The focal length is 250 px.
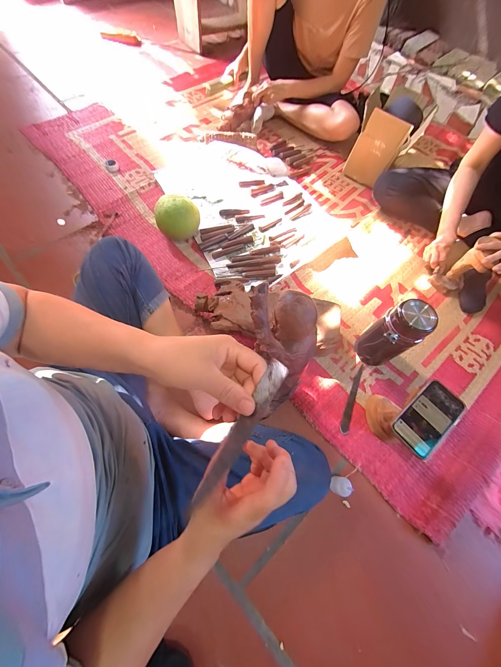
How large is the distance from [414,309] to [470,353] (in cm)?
34.9

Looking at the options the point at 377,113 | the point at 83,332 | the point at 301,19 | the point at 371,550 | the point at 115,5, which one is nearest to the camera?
the point at 83,332

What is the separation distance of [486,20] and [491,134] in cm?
100.5

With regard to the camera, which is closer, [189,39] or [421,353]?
[421,353]

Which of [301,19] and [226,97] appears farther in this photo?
[226,97]

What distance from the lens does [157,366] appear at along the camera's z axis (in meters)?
0.236

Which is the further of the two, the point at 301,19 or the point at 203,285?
the point at 301,19

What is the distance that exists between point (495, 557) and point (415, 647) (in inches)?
9.60

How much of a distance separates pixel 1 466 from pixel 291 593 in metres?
0.575

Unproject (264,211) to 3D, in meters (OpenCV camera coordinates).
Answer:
(0.049, -0.436, 0.903)

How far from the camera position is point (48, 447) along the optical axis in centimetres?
22.8

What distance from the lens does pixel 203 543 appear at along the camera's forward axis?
25.2 centimetres

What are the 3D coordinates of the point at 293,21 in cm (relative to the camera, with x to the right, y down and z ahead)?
(16.0, -115.3, 93.7)

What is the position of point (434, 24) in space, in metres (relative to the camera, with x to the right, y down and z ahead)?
(0.870, -1.466, 1.202)

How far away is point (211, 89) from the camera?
3.885 ft

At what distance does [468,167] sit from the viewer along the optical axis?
766mm

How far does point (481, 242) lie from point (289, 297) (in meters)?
0.724

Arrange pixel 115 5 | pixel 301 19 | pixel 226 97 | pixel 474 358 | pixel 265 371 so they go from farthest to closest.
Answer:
1. pixel 115 5
2. pixel 226 97
3. pixel 301 19
4. pixel 474 358
5. pixel 265 371

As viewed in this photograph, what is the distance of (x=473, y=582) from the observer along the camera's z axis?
0.513 meters

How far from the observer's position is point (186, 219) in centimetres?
77.3

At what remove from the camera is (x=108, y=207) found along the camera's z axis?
34.94 inches

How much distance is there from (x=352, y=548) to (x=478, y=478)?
13.25 inches

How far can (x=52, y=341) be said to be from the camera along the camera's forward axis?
0.286m
